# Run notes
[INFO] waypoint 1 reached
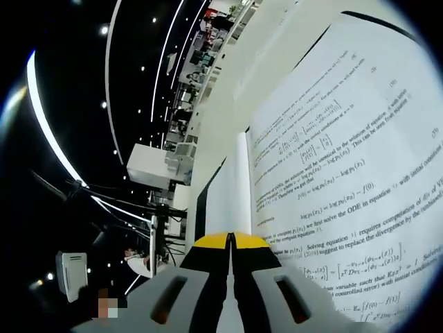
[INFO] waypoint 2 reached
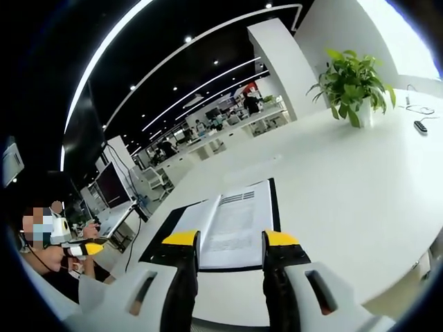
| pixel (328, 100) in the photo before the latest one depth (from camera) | 67 mm |
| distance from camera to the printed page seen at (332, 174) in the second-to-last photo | 60 mm |
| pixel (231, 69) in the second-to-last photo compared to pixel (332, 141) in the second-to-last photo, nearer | pixel (332, 141) in the second-to-last photo |
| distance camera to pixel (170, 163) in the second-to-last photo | 3693 mm |
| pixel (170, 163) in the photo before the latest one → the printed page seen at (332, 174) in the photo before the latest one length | 3958 mm |
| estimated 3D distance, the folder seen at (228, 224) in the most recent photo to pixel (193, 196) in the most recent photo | 362 mm |
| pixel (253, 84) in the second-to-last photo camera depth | 213 mm |
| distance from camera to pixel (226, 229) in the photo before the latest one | 174 mm |
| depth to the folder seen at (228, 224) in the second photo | 367 mm |
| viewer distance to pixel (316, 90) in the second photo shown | 2113 mm |
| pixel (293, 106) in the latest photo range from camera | 2362 mm |
